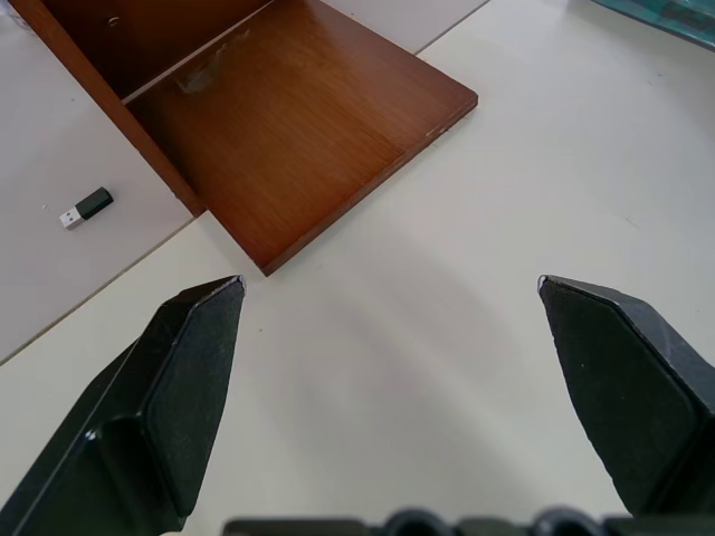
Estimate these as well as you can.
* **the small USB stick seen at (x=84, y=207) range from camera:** 29.3 cm
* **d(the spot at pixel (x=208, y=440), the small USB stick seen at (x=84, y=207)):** 27.5 cm
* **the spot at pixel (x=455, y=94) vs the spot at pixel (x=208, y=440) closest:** The spot at pixel (x=208, y=440)
